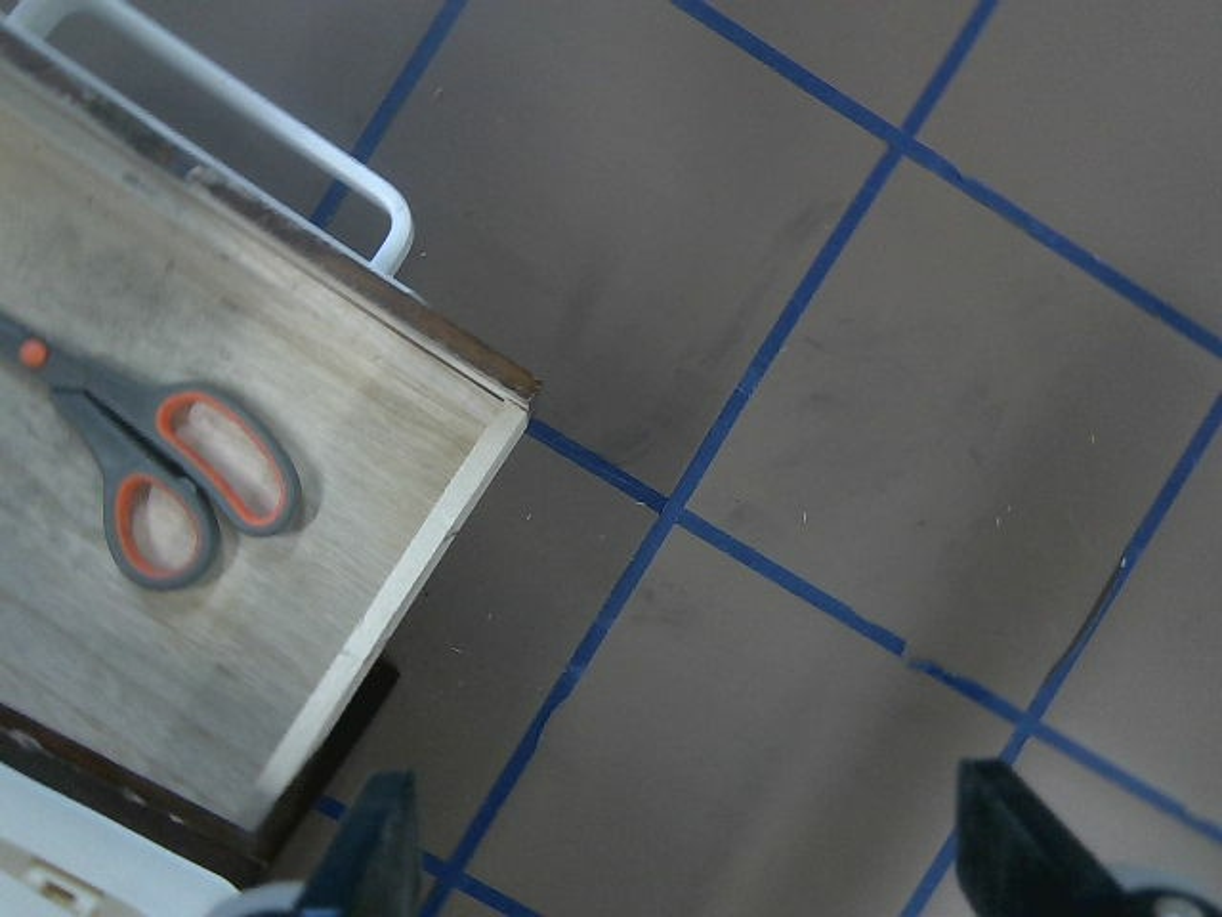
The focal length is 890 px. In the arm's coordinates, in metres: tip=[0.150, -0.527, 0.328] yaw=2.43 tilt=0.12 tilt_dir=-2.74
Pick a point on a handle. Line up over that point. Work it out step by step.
Handle: at (188, 58)
Spot straight below the gripper: (610, 570)
Gap right in the picture ≈ -0.159 m
Gap up in the picture ≈ 0.214 m
Picture right, in the arm's axes = (cos(yaw), sin(yaw)) = (cos(2.43), sin(2.43)) = (-0.757, 0.653)
Picture up, in the arm's axes = (-sin(yaw), cos(yaw)) = (-0.653, -0.757)
Move = gap right × picture right + gap up × picture up = -0.159 × (-0.757, 0.653) + 0.214 × (-0.653, -0.757) = (-0.019, -0.266) m
Target = tip + move = (0.150, -0.527) + (-0.019, -0.266) = (0.131, -0.793) m
Length of the move = √((-0.019)² + (-0.266)²) = 0.267 m
Lined up before moving (within 0.02 m)? 0.267 ≥ 0.02, so no
